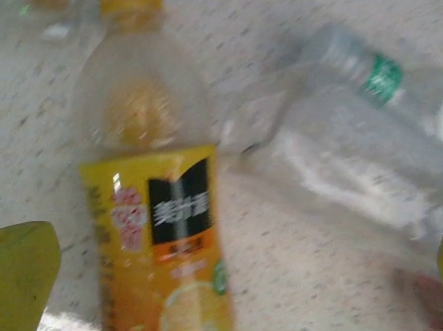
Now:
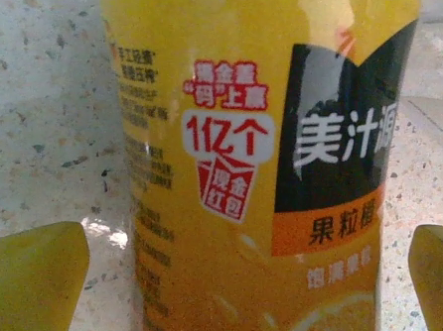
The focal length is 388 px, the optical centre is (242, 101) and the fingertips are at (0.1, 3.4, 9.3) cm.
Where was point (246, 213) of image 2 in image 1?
[140, 248]
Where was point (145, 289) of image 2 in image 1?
[104, 295]
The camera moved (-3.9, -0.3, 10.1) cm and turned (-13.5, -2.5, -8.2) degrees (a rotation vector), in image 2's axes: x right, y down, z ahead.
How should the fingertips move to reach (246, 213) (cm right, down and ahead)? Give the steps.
Match in image 1: (140, 248)
Lens distortion: small
Corrected for the turn = (140, 248) rotated by (13.5, 2.5, 8.2) degrees = (151, 136)
Disparity in x = 151 - 246 = -95 px
Pixels from centre = 151 - 242 = -91 px
Depth = (focal length * move right - pixels from centre * move ahead) / disparity = (388 * (-3.9) - (-91) * 10.1) / (-95) = (-1513.2 - (-919.1)) / (-95) = -594.1 / (-95) = 6.3 cm
Right of the camera = (x - centre x) * depth / focal length = (246 - 242) * 6.3 / 388 = 0.1 cm
Down from the camera = (y - centre y) * depth / focal length = (213 - 101) * 6.3 / 388 = 1.8 cm
Offset = (right, down, depth) - fingertips = (0.1, 1.8, 6.3) - (0.1, 3.4, 9.3) = (0.0, -1.6, -3.0) cm
Would the fingertips close on that exact spot? no
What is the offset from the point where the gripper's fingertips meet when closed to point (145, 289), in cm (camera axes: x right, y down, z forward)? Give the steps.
Match in image 1: (104, 295)
Lens distortion: small
Corrected for the turn = (104, 295) rotated by (13.5, 2.5, 8.2) degrees = (115, 171)
Disparity in y = 171 - 289 = -118 px
Pixels from centre = 171 - 101 = 70 px
Depth = (focal length * move down - pixels from centre * move ahead) / disparity = (388 * (-0.3) - 70 * 10.1) / (-118) = (-116.4 - 707) / (-118) = -823.4 / (-118) = 7.0 cm
Right of the camera = (x - centre x) * depth / focal length = (145 - 242) * 7.0 / 388 = -1.8 cm
Down from the camera = (y - centre y) * depth / focal length = (289 - 101) * 7.0 / 388 = 3.4 cm
Offset = (right, down, depth) - fingertips = (-1.8, 3.4, 7.0) - (0.1, 3.4, 9.3) = (-1.9, 0.0, -2.3) cm
Would the fingertips close on that exact spot? maybe
